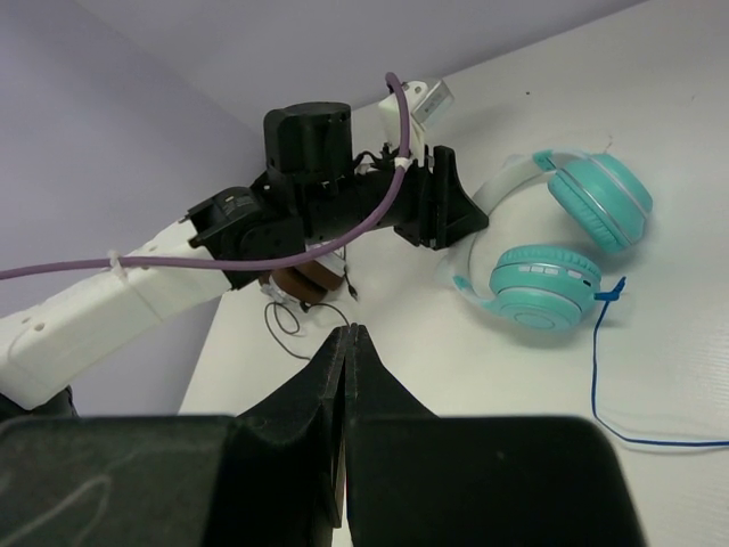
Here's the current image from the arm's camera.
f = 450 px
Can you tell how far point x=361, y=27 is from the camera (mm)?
~633 mm.
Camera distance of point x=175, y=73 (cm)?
~85.2 cm.
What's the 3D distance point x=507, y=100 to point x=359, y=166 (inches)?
~10.4 in.
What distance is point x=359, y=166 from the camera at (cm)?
~39.7 cm.
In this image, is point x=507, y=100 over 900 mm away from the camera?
No.
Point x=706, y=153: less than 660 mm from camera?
Yes.
